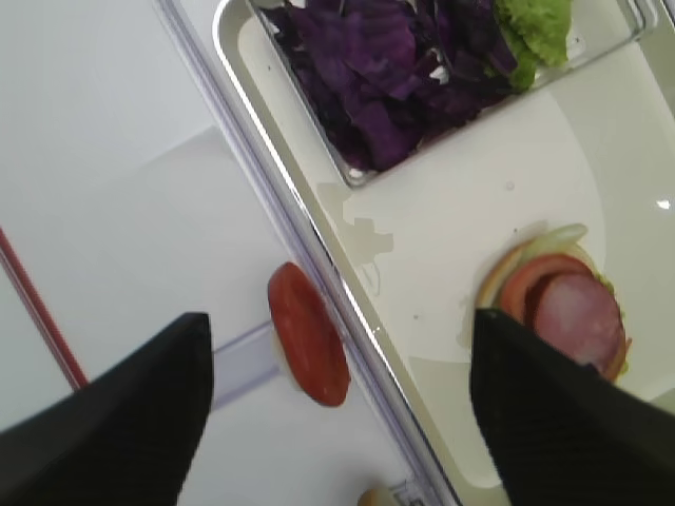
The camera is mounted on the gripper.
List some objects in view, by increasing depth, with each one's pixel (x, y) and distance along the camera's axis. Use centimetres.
1. red sausage: [312, 347], 28.5 cm
2. purple cabbage: [382, 79], 28.7 cm
3. sandwich with ham: [547, 284], 30.7 cm
4. green lettuce: [544, 25], 30.8 cm
5. red sausage: [576, 314], 30.9 cm
6. green lettuce: [523, 76], 31.3 cm
7. red stick: [25, 290], 33.4 cm
8. clear food container: [597, 30], 33.5 cm
9. cream plastic tray: [409, 250], 34.0 cm

